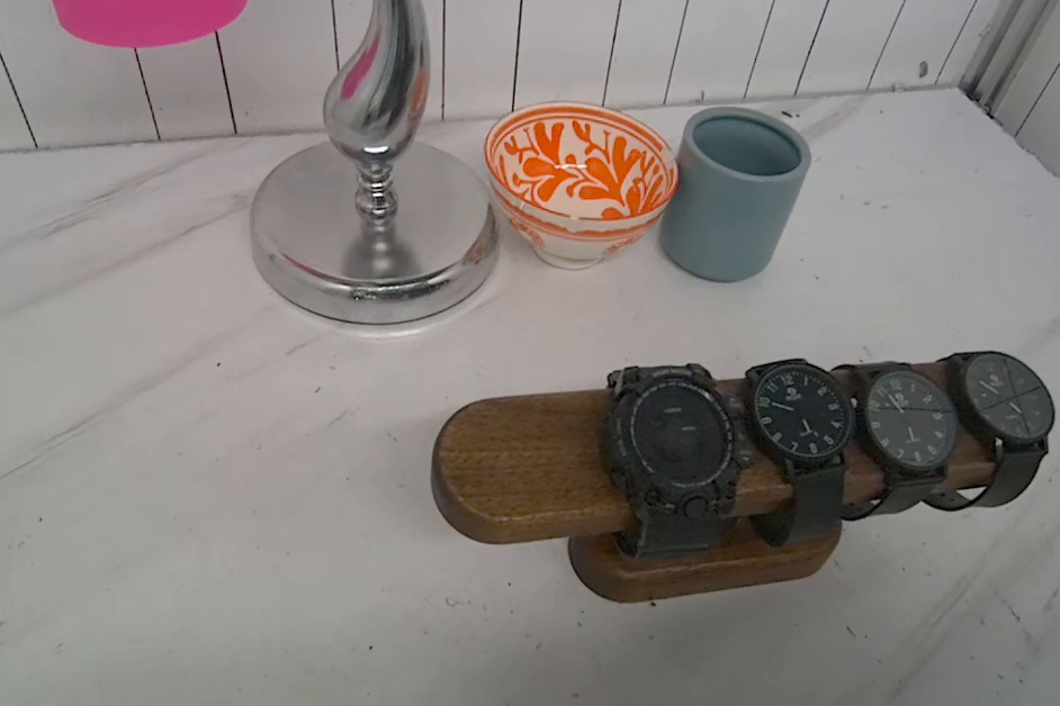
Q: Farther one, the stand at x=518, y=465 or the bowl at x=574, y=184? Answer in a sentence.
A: The bowl is the more distant one.
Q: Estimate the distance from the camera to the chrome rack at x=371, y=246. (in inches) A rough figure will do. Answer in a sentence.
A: That's 16 inches.
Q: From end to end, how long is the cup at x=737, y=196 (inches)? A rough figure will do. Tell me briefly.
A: Estimated 4 inches.
